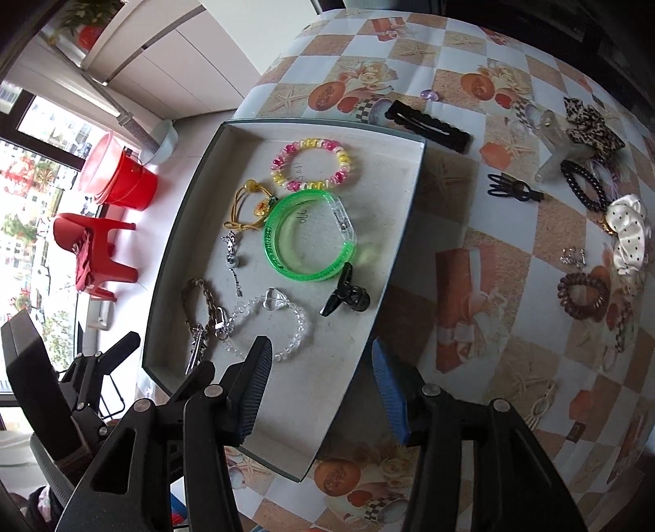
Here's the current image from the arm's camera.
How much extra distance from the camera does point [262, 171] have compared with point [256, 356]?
Approximately 13.2 centimeters.
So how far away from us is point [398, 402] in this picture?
Approximately 7.6 centimeters.
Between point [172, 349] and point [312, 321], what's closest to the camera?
Point [312, 321].
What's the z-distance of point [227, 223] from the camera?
Approximately 22.9 centimeters.
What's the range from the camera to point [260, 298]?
Approximately 21.3 centimeters.
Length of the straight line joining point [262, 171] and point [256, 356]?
Approximately 19.5 centimeters.
